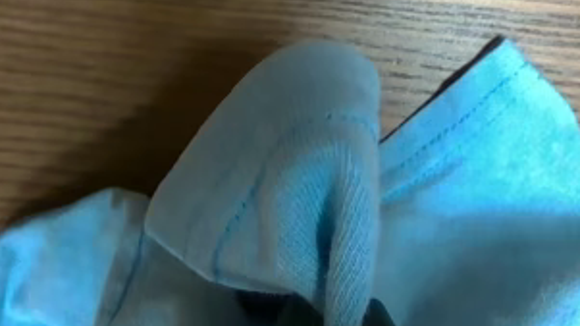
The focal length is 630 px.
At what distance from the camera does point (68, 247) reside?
0.626ft

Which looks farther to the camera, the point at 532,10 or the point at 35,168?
the point at 35,168

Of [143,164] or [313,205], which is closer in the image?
[313,205]

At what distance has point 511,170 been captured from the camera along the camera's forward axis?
0.587 feet

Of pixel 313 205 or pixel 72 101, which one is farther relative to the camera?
pixel 72 101

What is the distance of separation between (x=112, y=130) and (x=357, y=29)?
0.253 ft

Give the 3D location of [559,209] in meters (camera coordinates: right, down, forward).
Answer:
(0.080, 0.014, 0.182)

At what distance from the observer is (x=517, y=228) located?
0.604ft

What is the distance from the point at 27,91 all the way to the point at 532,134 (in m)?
0.15

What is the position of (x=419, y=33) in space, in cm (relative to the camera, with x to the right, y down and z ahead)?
(3.7, -3.7, 17.5)

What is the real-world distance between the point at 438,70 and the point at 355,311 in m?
0.11

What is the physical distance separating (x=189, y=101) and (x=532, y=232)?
0.355 ft

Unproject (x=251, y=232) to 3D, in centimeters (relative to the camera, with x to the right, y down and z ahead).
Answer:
(-0.7, 1.3, 12.2)

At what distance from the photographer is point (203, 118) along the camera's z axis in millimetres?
184

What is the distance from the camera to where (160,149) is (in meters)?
0.19

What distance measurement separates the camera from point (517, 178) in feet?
0.59

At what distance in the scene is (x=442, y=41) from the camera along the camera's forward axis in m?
0.17

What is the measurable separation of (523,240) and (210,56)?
0.349ft

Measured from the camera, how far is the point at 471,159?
0.587ft

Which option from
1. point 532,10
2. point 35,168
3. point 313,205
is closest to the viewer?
point 313,205

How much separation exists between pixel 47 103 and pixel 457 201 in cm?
12.3

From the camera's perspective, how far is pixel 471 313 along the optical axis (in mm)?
188

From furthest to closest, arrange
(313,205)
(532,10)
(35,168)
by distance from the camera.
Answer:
(35,168), (532,10), (313,205)
